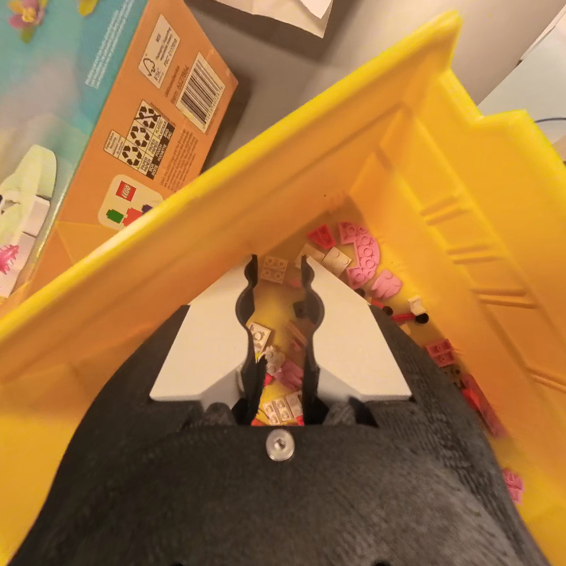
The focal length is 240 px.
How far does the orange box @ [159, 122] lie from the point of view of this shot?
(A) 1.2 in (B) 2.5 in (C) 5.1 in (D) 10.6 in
C
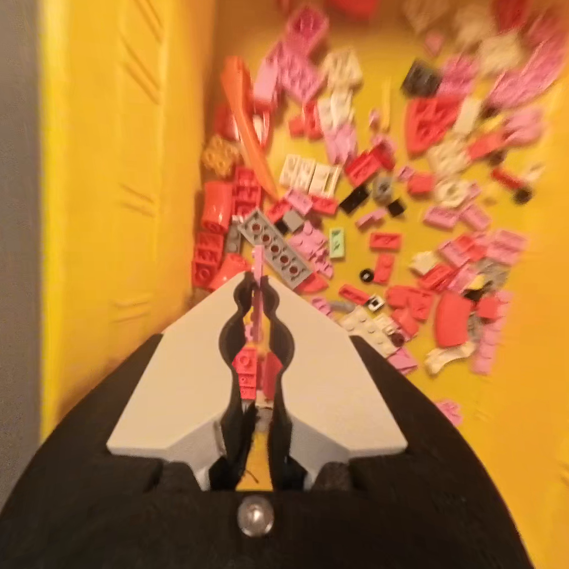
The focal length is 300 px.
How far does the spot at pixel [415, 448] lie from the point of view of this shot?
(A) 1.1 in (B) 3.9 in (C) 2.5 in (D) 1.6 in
C
